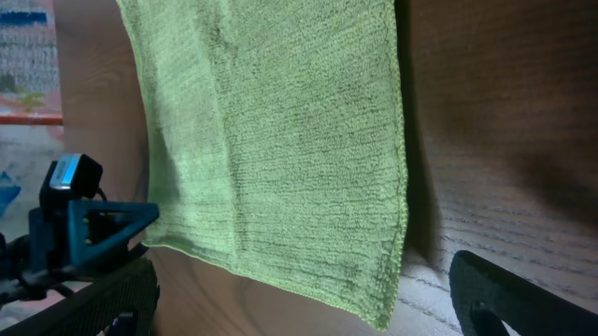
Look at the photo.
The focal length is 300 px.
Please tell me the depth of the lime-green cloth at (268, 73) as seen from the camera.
Estimated at 196 millimeters.

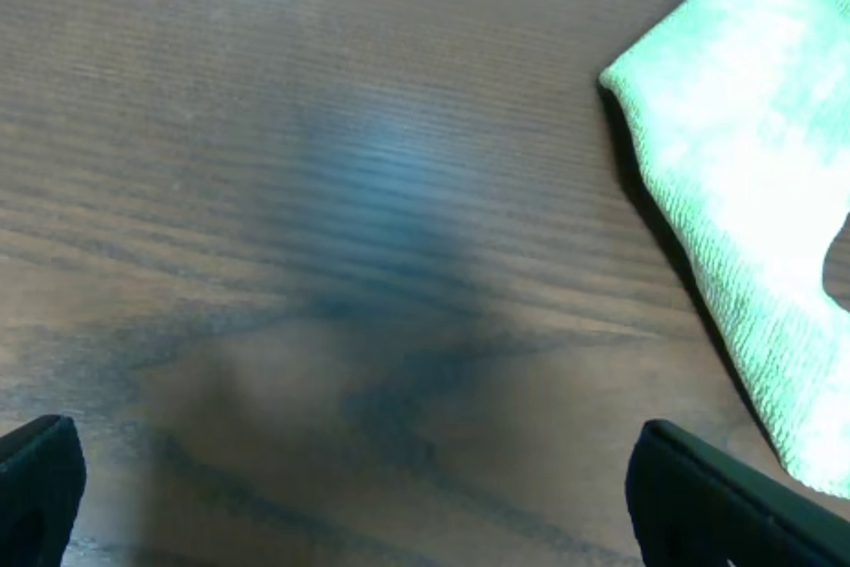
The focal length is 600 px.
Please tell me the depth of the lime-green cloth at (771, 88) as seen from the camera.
Estimated at 266 millimeters.

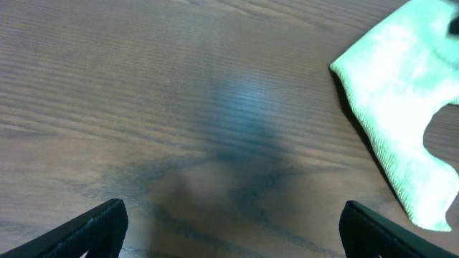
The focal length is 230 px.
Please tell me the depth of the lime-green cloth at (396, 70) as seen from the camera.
Estimated at 263 millimeters.

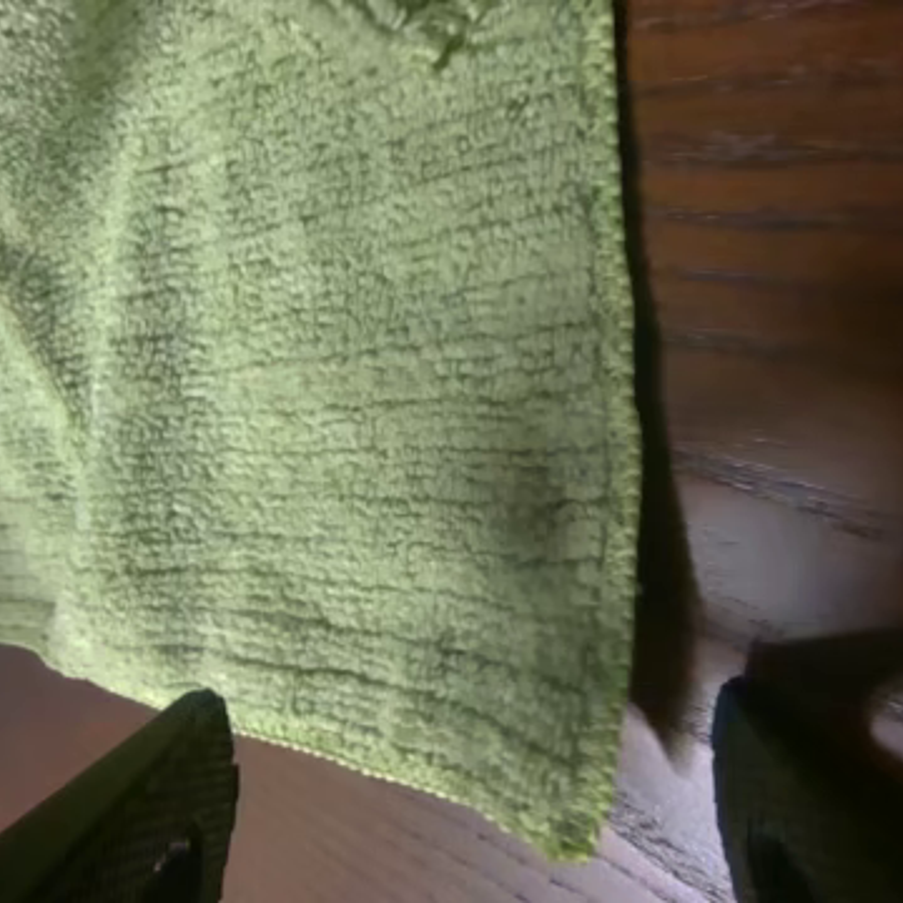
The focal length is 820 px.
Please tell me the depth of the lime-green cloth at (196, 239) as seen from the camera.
Estimated at 145 millimeters.

